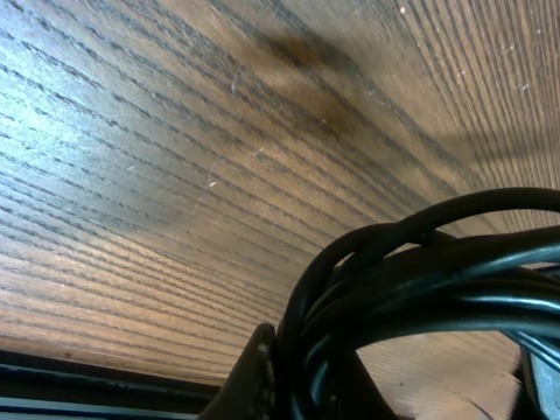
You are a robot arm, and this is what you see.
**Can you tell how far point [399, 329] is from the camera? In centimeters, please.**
7.5 centimeters

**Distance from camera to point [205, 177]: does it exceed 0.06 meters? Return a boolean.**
true

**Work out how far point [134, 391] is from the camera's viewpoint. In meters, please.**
0.217 meters

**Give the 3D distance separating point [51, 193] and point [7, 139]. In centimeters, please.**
2.1 centimeters

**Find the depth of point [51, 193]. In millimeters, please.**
125 millimeters

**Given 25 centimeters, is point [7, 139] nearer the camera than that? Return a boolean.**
true

